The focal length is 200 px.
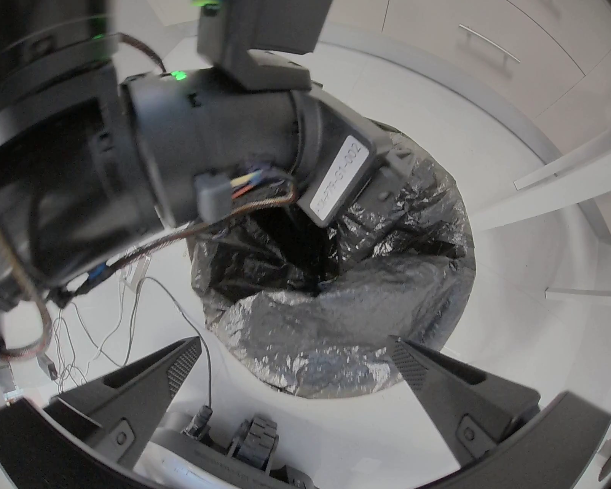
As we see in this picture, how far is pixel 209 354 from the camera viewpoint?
0.38m

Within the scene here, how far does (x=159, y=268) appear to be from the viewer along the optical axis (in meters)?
0.40

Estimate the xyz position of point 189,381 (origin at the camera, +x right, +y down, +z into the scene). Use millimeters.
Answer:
(-279, 340, 375)

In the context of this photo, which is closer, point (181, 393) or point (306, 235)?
point (306, 235)

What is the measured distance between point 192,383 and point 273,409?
200 millimetres

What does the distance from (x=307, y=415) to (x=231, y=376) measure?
193 mm

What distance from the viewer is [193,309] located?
0.39 m

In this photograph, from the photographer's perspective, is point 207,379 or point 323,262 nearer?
point 323,262

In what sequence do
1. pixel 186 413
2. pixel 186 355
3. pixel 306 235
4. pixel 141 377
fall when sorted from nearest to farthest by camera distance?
pixel 141 377 < pixel 186 355 < pixel 306 235 < pixel 186 413

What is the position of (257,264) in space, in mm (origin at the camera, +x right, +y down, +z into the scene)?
(-41, 18, 168)

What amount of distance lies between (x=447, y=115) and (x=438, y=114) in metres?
0.03

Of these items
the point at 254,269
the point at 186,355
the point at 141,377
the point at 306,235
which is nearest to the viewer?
the point at 141,377

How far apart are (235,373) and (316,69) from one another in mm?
804

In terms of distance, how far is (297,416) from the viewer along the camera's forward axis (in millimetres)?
356

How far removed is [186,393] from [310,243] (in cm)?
49.6

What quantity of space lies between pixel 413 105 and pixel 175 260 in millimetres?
718

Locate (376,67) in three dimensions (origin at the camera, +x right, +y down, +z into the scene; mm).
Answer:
(216, -510, 437)

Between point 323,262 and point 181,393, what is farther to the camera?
point 181,393

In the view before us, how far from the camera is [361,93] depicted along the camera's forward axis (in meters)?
0.43

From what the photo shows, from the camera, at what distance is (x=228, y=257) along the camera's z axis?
0.15 m

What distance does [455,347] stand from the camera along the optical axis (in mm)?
356

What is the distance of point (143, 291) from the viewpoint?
1.317ft

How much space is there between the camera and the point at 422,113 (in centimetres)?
41.8
